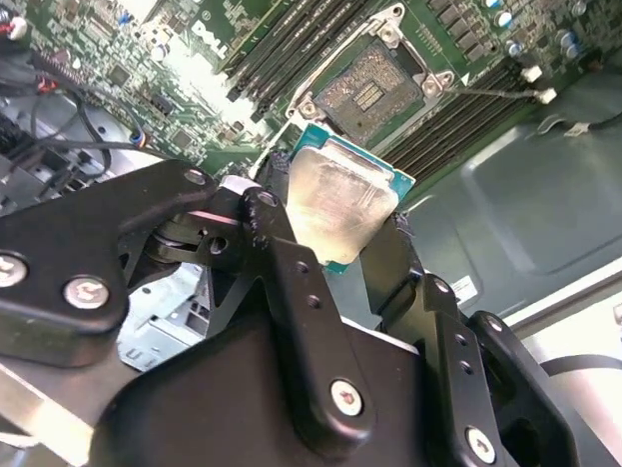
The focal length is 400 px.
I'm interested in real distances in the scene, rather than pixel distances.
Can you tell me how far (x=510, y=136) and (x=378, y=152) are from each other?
0.315ft

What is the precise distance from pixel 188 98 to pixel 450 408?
267 millimetres

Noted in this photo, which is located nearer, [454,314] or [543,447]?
[543,447]

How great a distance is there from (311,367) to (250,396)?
11 mm

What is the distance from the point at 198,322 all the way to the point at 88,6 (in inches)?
9.16

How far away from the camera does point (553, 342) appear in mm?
340

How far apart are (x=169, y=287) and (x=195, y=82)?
5.63 inches

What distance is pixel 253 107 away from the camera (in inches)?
10.95

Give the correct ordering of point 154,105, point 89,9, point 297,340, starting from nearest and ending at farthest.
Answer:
point 297,340 → point 89,9 → point 154,105

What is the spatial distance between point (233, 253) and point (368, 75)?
0.20 meters

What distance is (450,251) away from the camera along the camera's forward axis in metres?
0.26

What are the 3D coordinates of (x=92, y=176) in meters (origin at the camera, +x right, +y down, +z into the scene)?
(-0.180, -0.047, 0.322)

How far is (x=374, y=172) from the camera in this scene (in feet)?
0.46

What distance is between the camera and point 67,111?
28.7 cm

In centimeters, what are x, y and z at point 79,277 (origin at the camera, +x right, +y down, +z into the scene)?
(-3.7, 0.7, 6.2)

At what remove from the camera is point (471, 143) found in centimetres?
29.3

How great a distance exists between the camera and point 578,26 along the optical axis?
24.8 cm

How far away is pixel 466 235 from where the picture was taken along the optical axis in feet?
0.85

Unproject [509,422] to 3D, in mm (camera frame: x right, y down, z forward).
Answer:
(48, 45, 95)

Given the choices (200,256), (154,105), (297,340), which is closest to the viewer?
(297,340)

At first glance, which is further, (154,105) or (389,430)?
(154,105)

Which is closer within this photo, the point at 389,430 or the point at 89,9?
the point at 389,430

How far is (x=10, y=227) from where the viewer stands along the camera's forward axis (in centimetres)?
6.3
